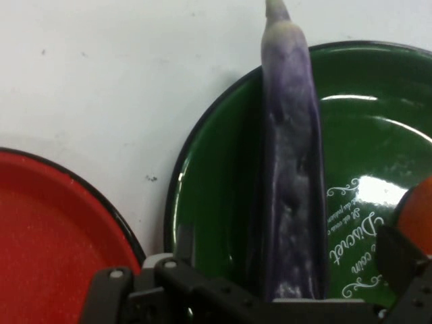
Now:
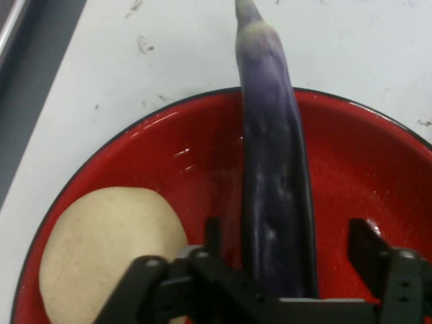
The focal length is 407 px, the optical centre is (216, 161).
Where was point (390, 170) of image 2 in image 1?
[94, 231]
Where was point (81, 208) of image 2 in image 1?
out of view
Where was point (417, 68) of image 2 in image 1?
[155, 127]
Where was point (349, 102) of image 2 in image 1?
[57, 168]
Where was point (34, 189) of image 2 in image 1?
out of view
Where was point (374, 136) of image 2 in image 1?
[76, 201]
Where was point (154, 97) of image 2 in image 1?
out of view
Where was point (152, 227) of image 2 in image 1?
out of view
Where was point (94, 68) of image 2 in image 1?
out of view
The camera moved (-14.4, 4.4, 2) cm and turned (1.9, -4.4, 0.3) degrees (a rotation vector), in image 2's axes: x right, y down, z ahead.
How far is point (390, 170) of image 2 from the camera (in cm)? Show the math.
Match in image 1: (94, 231)
Lens distortion: small
Corrected for the turn = (94, 231) rotated by (-1.9, 4.4, -0.3) degrees = (127, 244)
Disparity in x = 127 - 390 = -263 px
Pixels from centre = 127 - 216 = -89 px
Depth = (focal length × move right - pixels from centre × move ahead) / disparity = (407 × (-14.4) - (-89) × 2) / (-263) = (-5860.8 - (-178)) / (-263) = -5682.8 / (-263) = 21.6 cm
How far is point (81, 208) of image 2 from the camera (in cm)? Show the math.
Match in image 1: out of view, so can't triangulate
Depth by eye ≈ 19.5 cm
